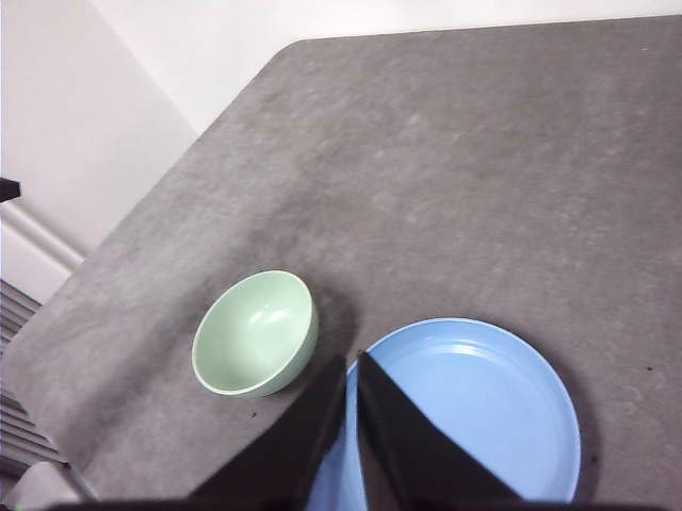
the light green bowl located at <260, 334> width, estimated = 5.3 inches
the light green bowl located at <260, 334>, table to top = 1.9 inches
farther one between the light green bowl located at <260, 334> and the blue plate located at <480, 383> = the light green bowl
